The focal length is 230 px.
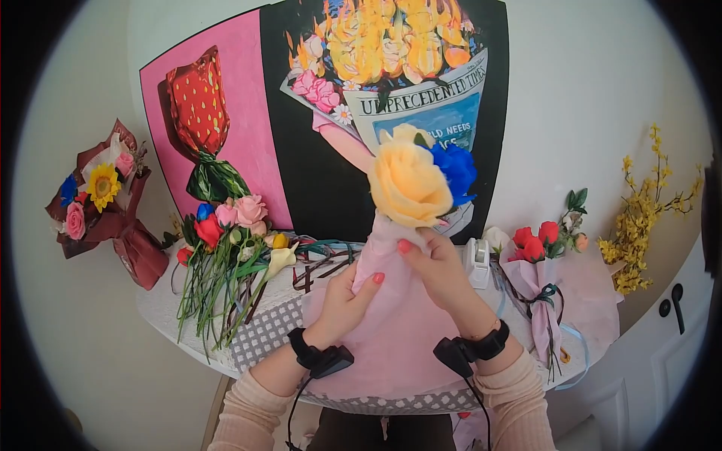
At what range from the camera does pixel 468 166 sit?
0.212 metres

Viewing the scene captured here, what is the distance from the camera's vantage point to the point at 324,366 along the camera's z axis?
0.288m

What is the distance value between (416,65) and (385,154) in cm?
28.4

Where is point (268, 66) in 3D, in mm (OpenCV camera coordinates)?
(-193, -300, 347)

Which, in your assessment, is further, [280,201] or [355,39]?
[280,201]

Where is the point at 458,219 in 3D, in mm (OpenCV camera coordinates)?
(205, -3, 494)

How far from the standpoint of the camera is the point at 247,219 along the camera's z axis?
485mm

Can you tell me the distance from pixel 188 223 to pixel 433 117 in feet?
2.106

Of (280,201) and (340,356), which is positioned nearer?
(340,356)

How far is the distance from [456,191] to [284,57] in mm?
393

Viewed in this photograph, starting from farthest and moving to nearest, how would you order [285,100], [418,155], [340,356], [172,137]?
1. [172,137]
2. [285,100]
3. [340,356]
4. [418,155]

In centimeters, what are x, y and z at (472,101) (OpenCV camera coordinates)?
(19.1, -21.6, 34.9)

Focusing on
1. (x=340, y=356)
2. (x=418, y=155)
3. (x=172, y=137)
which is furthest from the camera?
(x=172, y=137)

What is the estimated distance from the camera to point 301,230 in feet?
1.855

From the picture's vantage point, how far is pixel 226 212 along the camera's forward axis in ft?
1.554

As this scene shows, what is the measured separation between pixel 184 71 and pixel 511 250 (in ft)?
3.014

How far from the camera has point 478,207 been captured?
1.550ft

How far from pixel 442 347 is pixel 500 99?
0.424m

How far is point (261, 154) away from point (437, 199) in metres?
0.453

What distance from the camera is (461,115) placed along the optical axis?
0.367 metres

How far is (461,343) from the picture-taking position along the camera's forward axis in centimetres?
24.8

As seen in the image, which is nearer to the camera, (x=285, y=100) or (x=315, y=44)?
(x=315, y=44)

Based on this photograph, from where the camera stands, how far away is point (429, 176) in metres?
0.158
